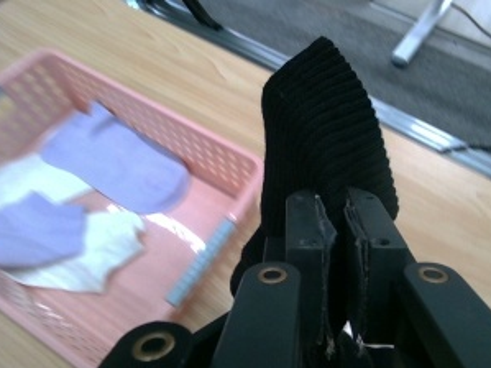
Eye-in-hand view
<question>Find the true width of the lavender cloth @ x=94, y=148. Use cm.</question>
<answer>Roughly 7.9 cm.</answer>
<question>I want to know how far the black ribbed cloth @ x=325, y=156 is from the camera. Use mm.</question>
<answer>Roughly 97 mm.</answer>
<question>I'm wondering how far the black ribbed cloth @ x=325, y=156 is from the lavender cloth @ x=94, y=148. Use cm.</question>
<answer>Roughly 39.7 cm.</answer>
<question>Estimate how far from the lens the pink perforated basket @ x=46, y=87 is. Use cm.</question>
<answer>Roughly 40.0 cm.</answer>
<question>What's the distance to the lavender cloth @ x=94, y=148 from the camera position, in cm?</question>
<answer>Roughly 40.9 cm.</answer>
